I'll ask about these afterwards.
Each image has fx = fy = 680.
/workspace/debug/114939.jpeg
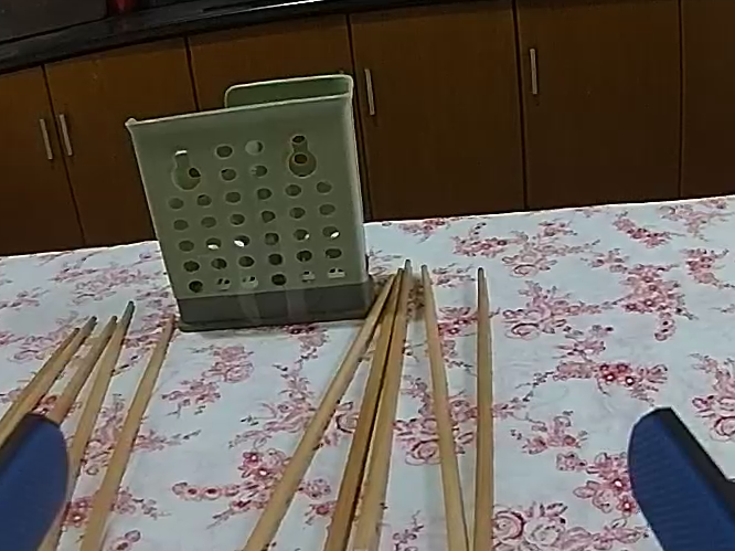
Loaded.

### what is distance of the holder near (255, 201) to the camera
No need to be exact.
40cm

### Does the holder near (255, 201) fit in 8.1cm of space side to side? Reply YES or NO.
NO

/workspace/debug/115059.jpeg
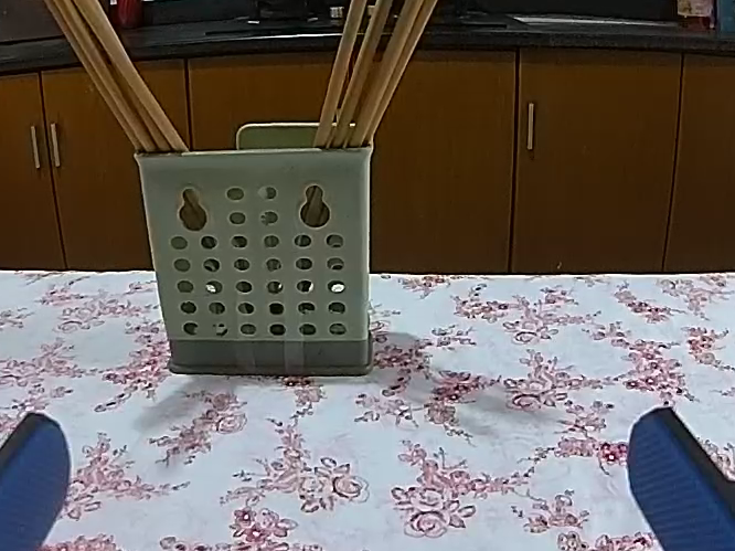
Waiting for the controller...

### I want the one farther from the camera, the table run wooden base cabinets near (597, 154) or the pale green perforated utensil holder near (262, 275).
the table run wooden base cabinets

